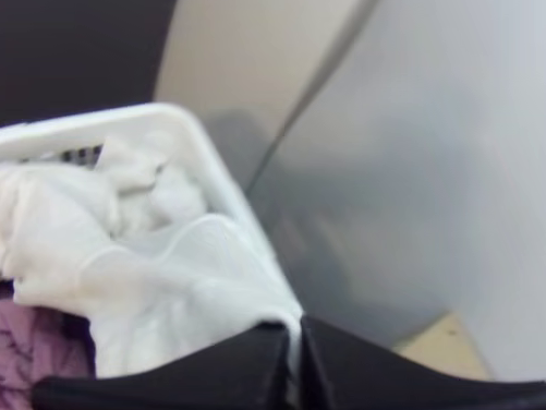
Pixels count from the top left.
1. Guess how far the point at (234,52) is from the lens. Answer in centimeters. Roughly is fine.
75 cm.
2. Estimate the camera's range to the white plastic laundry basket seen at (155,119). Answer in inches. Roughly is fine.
19 in.
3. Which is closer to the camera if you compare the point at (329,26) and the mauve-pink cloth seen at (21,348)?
The mauve-pink cloth seen at (21,348).
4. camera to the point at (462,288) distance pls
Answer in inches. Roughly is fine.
18 in.
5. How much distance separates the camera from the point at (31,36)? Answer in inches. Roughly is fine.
29 in.
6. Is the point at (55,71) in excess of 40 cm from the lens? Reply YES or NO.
YES.
